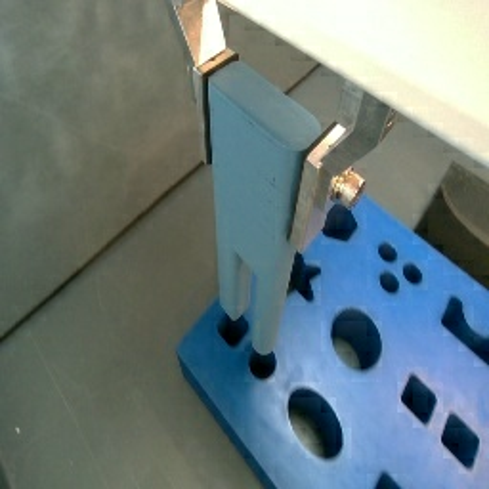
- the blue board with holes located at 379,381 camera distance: 239 millimeters
